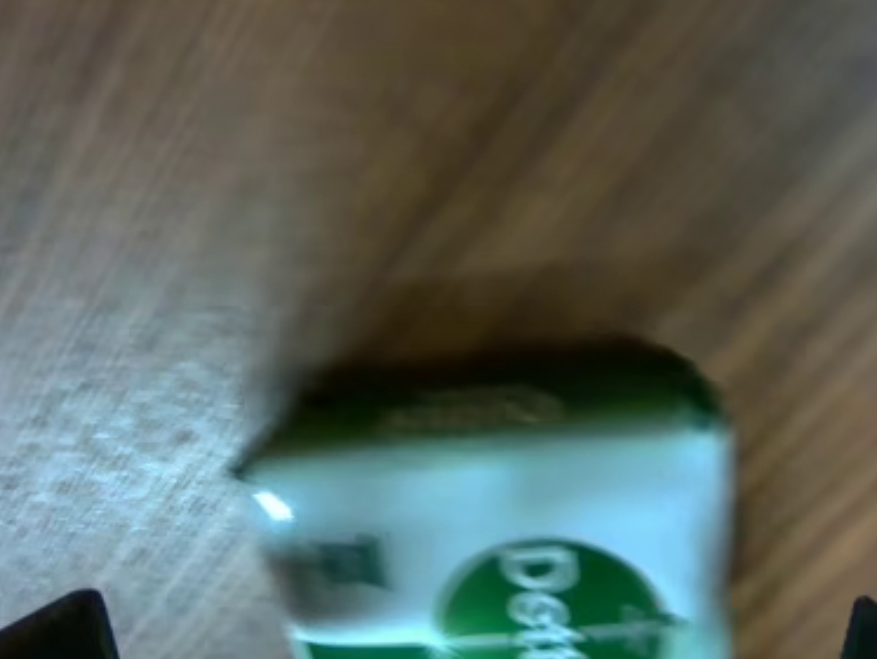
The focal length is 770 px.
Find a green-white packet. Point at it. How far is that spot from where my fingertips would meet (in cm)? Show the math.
Where the fingertips would meet: at (496, 631), depth ~ 9.5 cm
Green-white packet: at (492, 495), depth ~ 8.5 cm
Forward = object depth - fingertip depth = 8.5 - 9.5 = -1.0 cm
Right of the fingertips ~ 0.0 cm
Down from the fingertips ~ -1.9 cm
Total distance = sqrt(forward**2 + right**2 + down**2) = sqrt((-1.0)**2 + 0.0**2 + (-1.9)**2) = 2.1 cm
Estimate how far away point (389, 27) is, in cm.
9.1
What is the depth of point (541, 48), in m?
0.090
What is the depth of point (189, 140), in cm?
9.9
